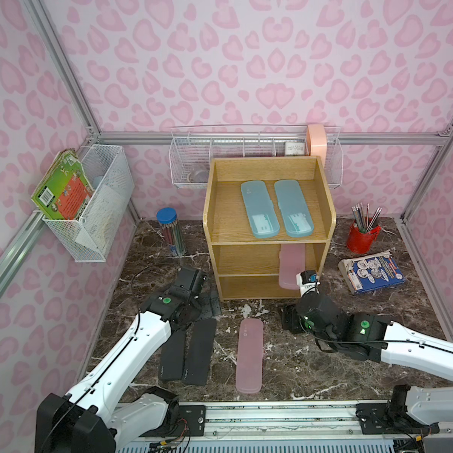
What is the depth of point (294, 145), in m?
0.936
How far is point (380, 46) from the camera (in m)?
0.790
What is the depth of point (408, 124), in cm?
96.1
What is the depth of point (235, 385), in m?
0.799
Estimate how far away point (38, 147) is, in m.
0.735
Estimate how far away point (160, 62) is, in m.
0.816
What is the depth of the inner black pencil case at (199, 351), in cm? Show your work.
Endpoints: (184, 350), (214, 352)
Real span ≈ 9.3 cm
Apparent span = √((214 - 184)² + (352 - 350)²) = 30 px
Focal length ≈ 280 px
Distance from the camera = focal length × real span / apparent span = 280 × 9.3 / 30 = 86.8 cm
